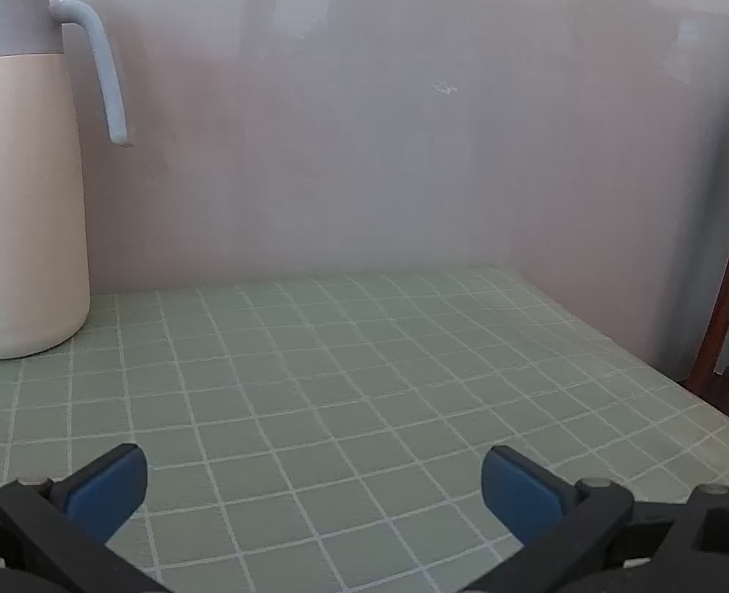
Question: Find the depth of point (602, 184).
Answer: 26.3in

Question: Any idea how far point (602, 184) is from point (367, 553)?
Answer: 23.9in

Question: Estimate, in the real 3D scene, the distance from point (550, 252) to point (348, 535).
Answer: 20.6in

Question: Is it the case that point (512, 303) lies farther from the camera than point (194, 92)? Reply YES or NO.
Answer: YES

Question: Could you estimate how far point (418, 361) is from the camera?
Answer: 15.5in

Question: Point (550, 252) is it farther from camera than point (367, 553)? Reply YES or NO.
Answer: YES

